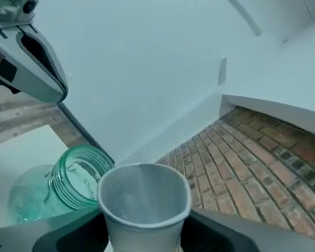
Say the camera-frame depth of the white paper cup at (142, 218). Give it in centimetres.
Approximately 9.7 centimetres

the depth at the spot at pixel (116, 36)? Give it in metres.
Approximately 1.152 metres

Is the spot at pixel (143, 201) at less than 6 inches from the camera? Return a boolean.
True

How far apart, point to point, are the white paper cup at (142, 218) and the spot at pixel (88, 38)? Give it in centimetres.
Approximately 160.4 centimetres

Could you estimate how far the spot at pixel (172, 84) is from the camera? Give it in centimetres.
Approximately 122.6 centimetres

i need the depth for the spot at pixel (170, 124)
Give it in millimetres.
Approximately 1176 millimetres

